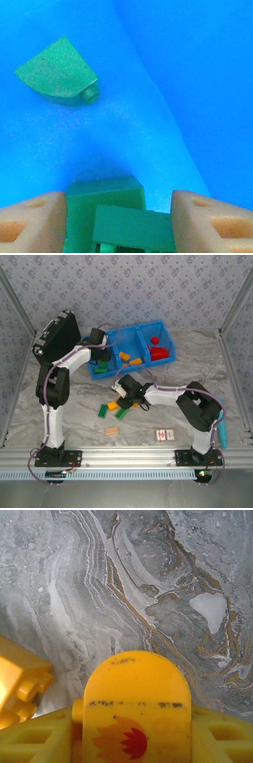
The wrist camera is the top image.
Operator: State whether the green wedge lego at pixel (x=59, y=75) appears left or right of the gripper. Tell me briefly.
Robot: It's left for the green wedge lego at pixel (x=59, y=75).
